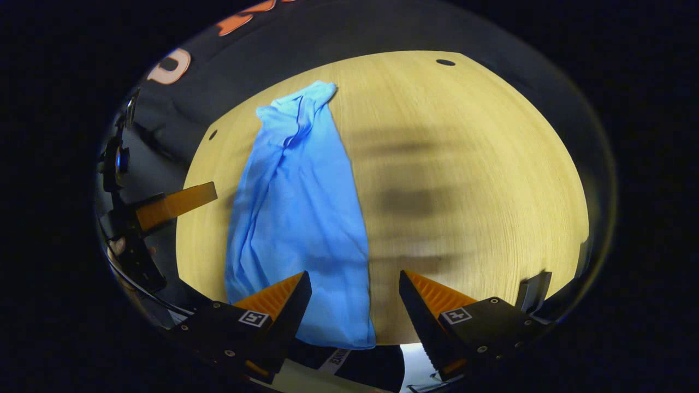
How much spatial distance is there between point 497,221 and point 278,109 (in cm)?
48.0

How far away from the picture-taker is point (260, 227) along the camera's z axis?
0.764ft

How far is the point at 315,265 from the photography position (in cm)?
19.1

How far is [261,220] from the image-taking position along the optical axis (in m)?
0.237

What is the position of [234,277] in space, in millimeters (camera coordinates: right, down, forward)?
(-186, 140, 209)

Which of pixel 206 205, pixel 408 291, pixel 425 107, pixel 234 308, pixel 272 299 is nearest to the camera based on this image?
pixel 234 308

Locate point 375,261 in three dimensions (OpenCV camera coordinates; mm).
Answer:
(27, 75, 180)

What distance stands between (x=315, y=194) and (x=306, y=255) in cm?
9.0

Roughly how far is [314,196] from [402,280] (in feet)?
0.508

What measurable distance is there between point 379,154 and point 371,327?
24.8 centimetres

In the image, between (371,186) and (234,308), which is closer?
(234,308)

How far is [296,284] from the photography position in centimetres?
11.7

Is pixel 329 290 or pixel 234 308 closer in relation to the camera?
pixel 234 308

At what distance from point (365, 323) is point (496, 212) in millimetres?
208

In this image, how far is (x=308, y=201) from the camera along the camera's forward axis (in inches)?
8.81

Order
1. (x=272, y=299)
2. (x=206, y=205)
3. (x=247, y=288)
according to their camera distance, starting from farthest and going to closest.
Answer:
(x=206, y=205), (x=247, y=288), (x=272, y=299)

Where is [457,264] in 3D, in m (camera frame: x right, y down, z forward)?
(0.114, 0.077, 0.149)

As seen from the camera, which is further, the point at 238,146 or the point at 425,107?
the point at 238,146

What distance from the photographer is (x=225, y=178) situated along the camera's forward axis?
328 mm

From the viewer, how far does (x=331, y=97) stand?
305mm

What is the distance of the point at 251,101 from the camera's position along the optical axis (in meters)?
0.464

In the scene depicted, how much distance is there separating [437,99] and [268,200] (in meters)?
0.336

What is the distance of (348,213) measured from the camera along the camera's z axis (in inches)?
8.07
